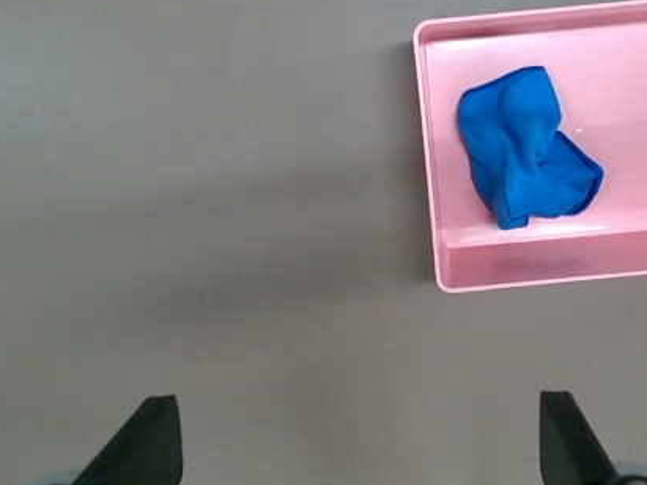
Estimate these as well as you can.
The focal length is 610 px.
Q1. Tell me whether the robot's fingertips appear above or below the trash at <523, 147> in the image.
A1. The robot's fingertips appear below the trash at <523, 147> in the image.

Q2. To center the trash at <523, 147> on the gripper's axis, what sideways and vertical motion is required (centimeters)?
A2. It's 12.6 cm right and 4.6 cm up in the gripper's frame.

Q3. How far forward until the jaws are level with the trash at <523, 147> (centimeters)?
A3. 39.8 cm in the pointing direction.

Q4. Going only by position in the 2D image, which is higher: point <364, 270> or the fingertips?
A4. Point <364, 270> is higher in the 2D image.

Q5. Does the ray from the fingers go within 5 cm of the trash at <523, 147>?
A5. no

